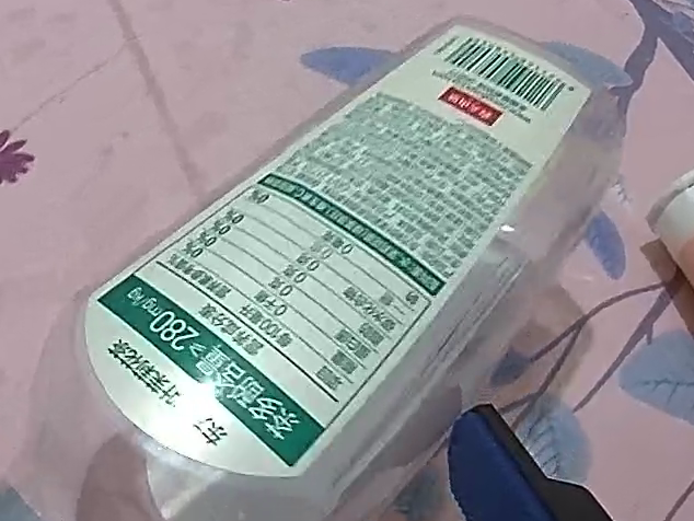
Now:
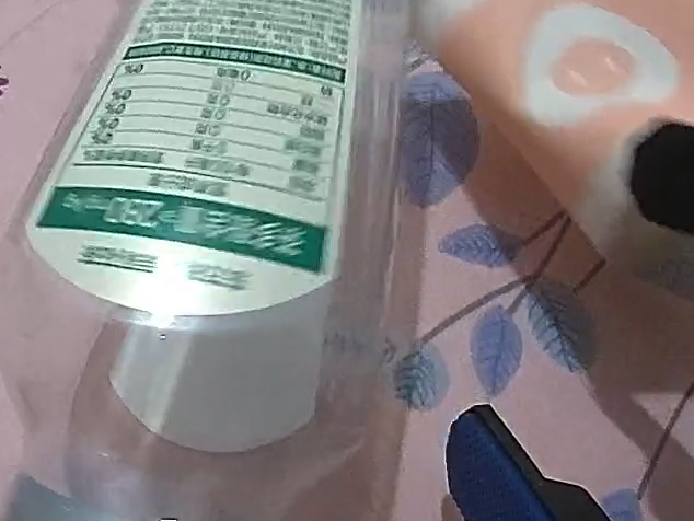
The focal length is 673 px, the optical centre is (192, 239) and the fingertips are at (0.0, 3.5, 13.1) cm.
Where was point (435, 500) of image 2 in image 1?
out of view
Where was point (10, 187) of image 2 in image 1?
[27, 276]
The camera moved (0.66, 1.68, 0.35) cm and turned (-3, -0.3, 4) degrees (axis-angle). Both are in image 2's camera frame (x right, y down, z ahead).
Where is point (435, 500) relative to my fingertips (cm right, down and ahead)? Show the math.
In image 1: out of view, so can't triangulate
Depth ≈ 12.4 cm
Right of the camera ≈ 5.0 cm
Down from the camera ≈ 5.3 cm
Offset = (right, down, depth) - fingertips = (5.0, 5.3, 12.4) - (0.0, 3.5, 13.1) = (5.0, 1.8, -0.7) cm
Would the fingertips close on that exact spot? maybe
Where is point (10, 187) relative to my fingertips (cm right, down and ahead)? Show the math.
In image 1: (27, 276)
Lens distortion: small
Corrected for the turn = (27, 276) rotated by (3, 0.3, -4) degrees = (33, 252)
Shift in y = 252 - 187 = 65 px
Pixels from centre = 252 - 239 = 13 px
Depth = (focal length × move down - pixels from centre × move ahead) / shift = (673 × 1.68 - 13 × 0.35) / 65 = (1130.64 - 4.55) / 65 = 1126.09 / 65 = 17.3 cm
Right of the camera = (x - centre x) × depth / focal length = (10 - 192) × 17.3 / 673 = -4.7 cm
Down from the camera = (y - centre y) × depth / focal length = (187 - 239) × 17.3 / 673 = -1.3 cm
Offset = (right, down, depth) - fingertips = (-4.7, -1.3, 17.3) - (0.0, 3.5, 13.1) = (-4.7, -4.8, 4.2) cm
Would the fingertips close on that exact spot? no
